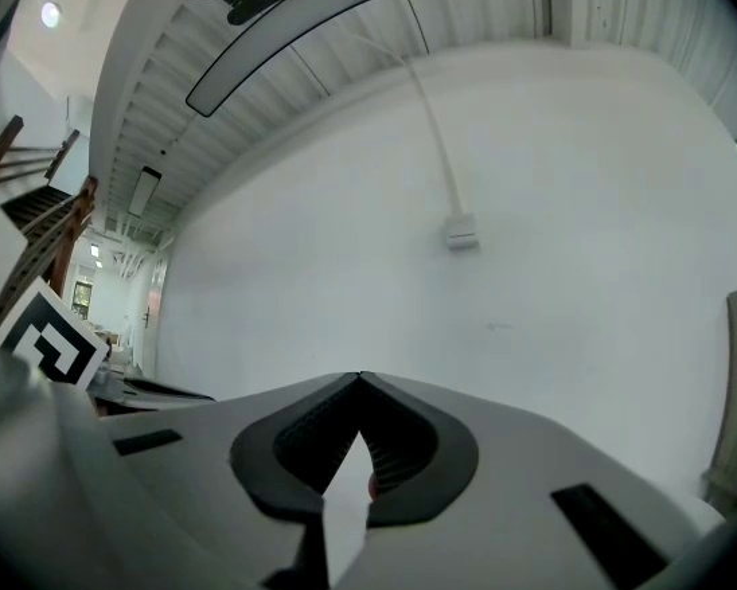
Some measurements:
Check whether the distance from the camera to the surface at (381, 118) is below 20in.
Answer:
no
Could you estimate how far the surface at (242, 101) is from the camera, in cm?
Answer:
~89.0cm
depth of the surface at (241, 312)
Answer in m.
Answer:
~0.902m
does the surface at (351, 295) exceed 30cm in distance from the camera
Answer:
yes
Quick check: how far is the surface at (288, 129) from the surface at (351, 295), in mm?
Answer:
~1270mm
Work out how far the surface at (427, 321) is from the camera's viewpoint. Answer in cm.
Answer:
~53.5cm
